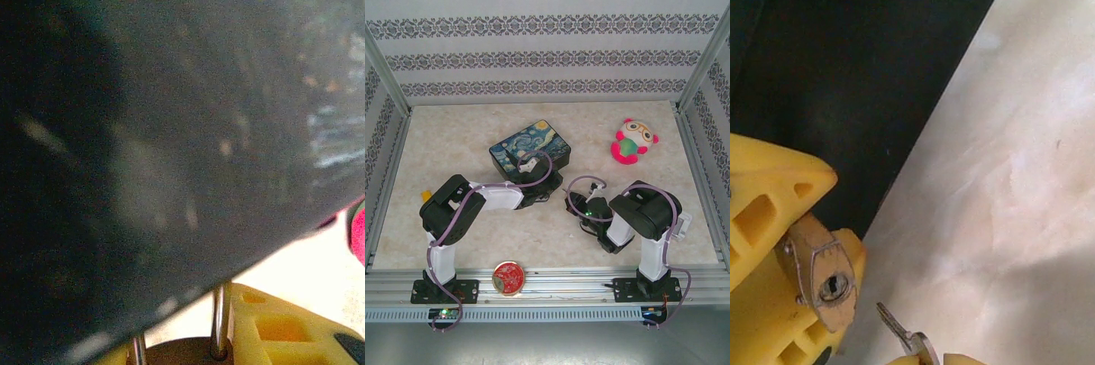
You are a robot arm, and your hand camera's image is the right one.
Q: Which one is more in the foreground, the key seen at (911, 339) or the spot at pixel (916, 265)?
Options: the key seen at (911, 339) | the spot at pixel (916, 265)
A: the key seen at (911, 339)
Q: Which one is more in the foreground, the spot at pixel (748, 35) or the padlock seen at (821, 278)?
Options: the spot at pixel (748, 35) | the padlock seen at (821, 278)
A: the padlock seen at (821, 278)
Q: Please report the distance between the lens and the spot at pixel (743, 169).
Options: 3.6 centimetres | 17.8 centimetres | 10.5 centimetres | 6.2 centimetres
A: 10.5 centimetres
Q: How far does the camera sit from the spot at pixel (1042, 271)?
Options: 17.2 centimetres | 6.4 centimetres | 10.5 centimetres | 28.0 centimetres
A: 10.5 centimetres
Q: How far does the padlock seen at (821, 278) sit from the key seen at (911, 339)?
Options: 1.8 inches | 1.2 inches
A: 1.2 inches
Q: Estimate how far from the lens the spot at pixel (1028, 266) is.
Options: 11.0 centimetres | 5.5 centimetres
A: 11.0 centimetres
